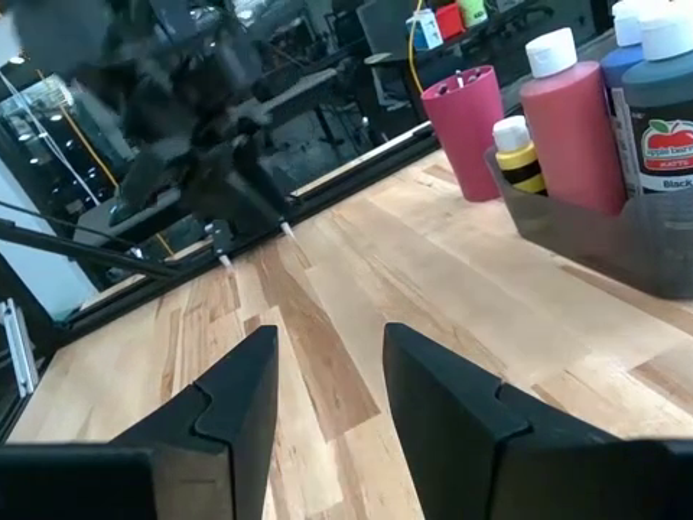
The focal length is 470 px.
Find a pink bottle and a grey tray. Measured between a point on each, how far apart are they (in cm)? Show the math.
Pink bottle: at (565, 107), depth ≈ 31.0 cm
Grey tray: at (667, 247), depth ≈ 27.7 cm
Offset across the image ≈ 10.4 cm
Depth offset = 31.0 - 27.7 = 3.3 cm
Distance = √(offset across the image² + depth offset²) = √(10.4² + 3.3²) = 10.9 cm
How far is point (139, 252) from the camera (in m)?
1.063
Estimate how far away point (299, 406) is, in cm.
37.1
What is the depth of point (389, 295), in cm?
45.3
